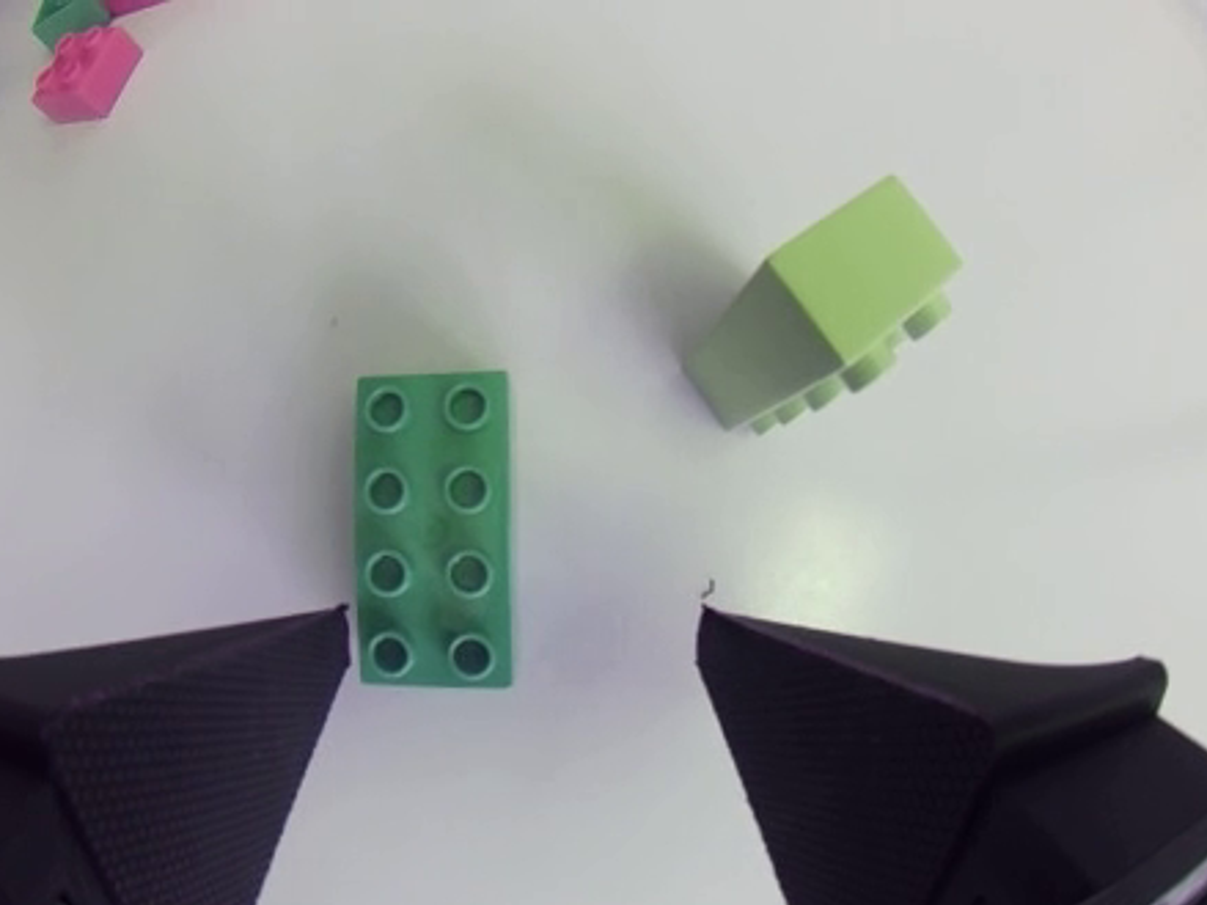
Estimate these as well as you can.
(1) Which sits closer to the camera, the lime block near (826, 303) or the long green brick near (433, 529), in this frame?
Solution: the lime block
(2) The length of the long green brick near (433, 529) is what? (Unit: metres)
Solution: approximately 0.061 m
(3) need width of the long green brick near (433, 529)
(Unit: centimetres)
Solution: approximately 3.1 cm
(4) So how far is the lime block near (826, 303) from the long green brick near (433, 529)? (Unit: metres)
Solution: approximately 0.080 m
